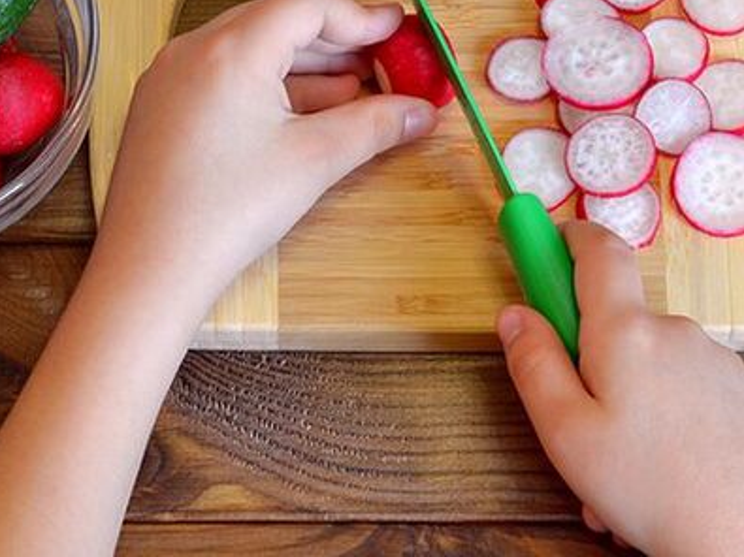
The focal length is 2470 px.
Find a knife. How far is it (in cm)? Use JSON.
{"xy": [517, 206], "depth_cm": 83.2}
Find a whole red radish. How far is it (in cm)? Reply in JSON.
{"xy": [411, 64], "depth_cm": 86.2}
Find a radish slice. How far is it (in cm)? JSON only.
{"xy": [726, 185], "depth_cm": 85.9}
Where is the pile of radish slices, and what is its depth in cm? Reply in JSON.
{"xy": [639, 72], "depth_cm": 87.0}
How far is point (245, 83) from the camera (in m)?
0.829
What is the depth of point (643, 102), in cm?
87.1
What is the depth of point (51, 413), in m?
0.787
